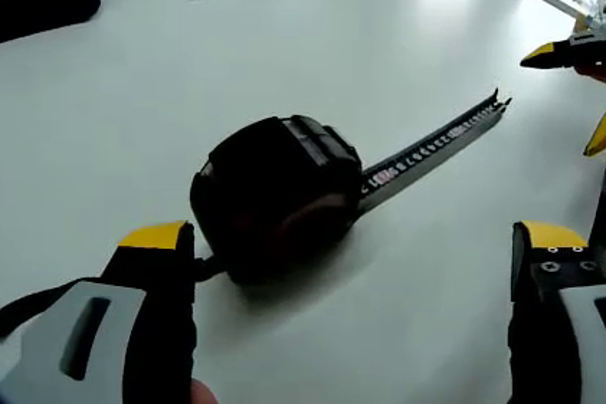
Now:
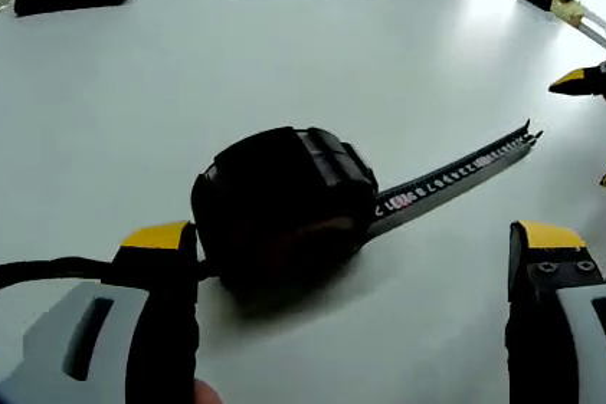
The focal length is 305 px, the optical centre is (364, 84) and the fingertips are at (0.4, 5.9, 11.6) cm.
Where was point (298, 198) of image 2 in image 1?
[291, 181]
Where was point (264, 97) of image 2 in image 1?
[238, 93]
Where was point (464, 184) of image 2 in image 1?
[441, 155]
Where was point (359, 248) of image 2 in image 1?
[351, 224]
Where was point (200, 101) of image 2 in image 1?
[178, 105]
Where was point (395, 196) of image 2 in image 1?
[377, 172]
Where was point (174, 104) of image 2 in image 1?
[153, 111]
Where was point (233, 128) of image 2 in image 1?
[213, 128]
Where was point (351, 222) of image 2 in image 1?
[343, 198]
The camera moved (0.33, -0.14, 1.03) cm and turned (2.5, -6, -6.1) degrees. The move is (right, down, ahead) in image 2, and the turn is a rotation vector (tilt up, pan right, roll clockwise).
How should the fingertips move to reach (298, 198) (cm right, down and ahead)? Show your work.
In image 1: (291, 181)
Lens distortion: small
Without the rotation = (291, 181) rotated by (-2.5, 6, 6.1) degrees = (313, 187)
Parallax in x = 313 − 298 = 15 px
Pixels from centre = 313 − 364 = -51 px
Depth = (focal length × move right − pixels from centre × move ahead) ÷ parallax = (305 × 0.33 − (-51) × 1.03) ÷ 15 = (100.65 − (-52.53)) ÷ 15 = 153.18 ÷ 15 = 10.2 cm
Right of the camera ≈ -2.4 cm
Down from the camera ≈ 4.1 cm
Offset = (right, down, depth) − fingertips = (-2.4, 4.1, 10.2) − (0.4, 5.9, 11.6) = (-2.8, -1.8, -1.4) cm
Is that point where the fingertips would close? maybe
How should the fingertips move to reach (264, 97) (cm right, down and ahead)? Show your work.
In image 1: (238, 93)
Lens distortion: too large to triangulate
Depth by eye ≈ 27.0 cm
Right of the camera ≈ -9.3 cm
Down from the camera ≈ 1.1 cm
Offset = (right, down, depth) − fingertips = (-9.3, 1.1, 27.0) − (0.4, 5.9, 11.6) = (-9.7, -4.8, 15.4) cm
Is that point where the fingertips would close? no
